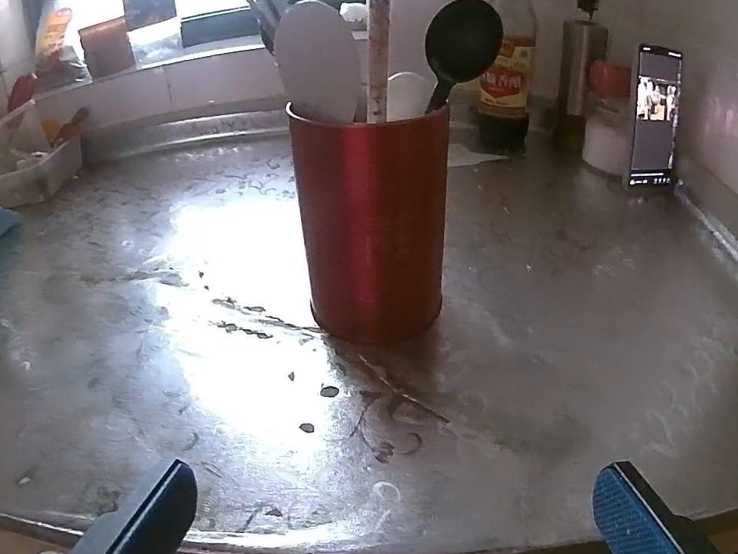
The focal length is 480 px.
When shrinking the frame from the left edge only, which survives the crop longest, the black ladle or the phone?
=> The phone.
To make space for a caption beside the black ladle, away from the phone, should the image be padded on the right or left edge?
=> Left.
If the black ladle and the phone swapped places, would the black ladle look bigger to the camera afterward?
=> No.
